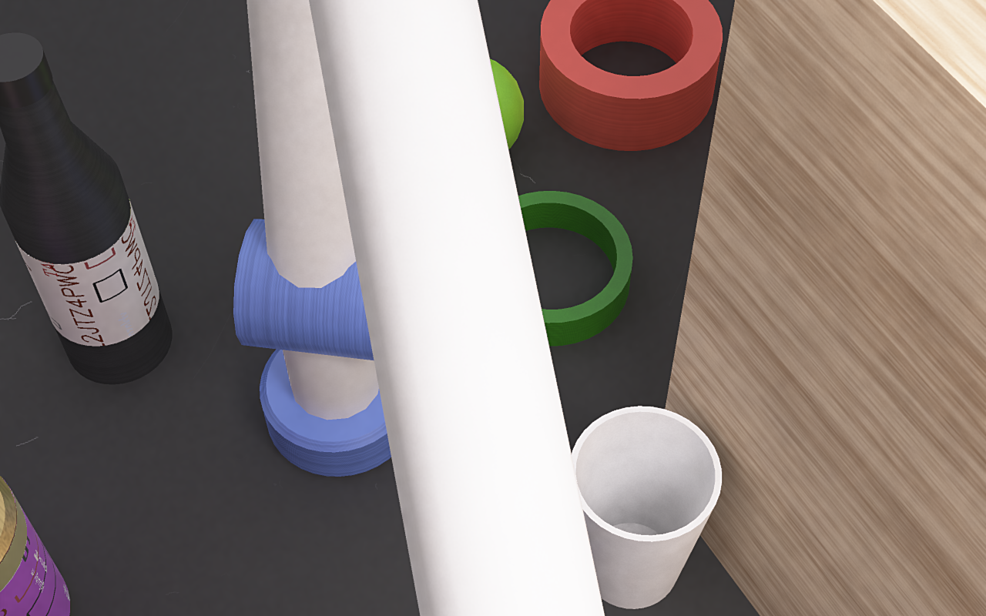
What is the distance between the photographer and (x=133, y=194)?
0.921 metres

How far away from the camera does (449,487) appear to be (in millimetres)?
386

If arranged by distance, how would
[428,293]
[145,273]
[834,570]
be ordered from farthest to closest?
[145,273] → [834,570] → [428,293]

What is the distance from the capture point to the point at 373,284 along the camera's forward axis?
40.6 centimetres

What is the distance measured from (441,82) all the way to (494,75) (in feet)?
1.612

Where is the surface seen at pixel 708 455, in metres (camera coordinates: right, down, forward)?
(0.101, 0.069, 0.705)

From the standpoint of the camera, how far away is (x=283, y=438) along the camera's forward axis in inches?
31.16

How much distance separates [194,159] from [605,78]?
25.9 cm

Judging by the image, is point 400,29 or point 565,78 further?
point 565,78

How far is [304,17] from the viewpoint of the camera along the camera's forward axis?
0.611 metres

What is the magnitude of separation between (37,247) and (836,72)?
42.3 cm

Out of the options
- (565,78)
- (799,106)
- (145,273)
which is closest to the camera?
(799,106)

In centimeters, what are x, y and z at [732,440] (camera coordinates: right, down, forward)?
(11.1, 6.1, 69.5)

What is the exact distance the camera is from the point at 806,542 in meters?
0.673

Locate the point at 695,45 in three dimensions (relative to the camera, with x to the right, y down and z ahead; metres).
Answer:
(0.124, -0.161, 0.922)

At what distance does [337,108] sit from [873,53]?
0.168m

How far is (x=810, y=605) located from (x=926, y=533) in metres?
0.141

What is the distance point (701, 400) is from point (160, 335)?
1.029 ft

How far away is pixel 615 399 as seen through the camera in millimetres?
836

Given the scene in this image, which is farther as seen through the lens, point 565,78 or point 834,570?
point 565,78

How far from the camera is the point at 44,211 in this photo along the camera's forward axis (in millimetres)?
722

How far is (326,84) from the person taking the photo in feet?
1.403
